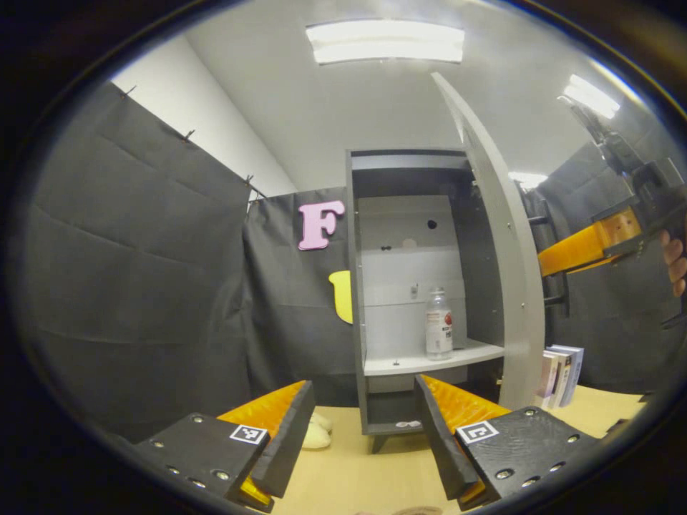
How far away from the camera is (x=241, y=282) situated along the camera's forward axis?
1.23 m

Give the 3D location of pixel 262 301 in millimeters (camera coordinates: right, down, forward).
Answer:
(-439, 269, 1170)

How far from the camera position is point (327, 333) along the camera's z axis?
108.0cm

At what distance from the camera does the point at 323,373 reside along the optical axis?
0.99 meters

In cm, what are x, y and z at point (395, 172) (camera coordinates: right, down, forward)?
(15.5, -29.7, 64.1)

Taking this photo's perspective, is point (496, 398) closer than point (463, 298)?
Yes

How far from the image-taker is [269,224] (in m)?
1.41

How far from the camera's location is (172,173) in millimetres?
819

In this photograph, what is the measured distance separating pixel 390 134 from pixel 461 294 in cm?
229.1

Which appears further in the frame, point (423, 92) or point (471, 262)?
point (423, 92)

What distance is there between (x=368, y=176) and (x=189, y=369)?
3.659 ft

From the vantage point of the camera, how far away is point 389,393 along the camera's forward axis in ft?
2.22

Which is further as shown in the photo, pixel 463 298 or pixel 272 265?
pixel 272 265

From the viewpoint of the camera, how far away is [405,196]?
0.89m

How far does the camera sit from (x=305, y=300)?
1166 millimetres

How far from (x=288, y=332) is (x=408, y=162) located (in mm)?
1015

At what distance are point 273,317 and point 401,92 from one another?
2.35 m
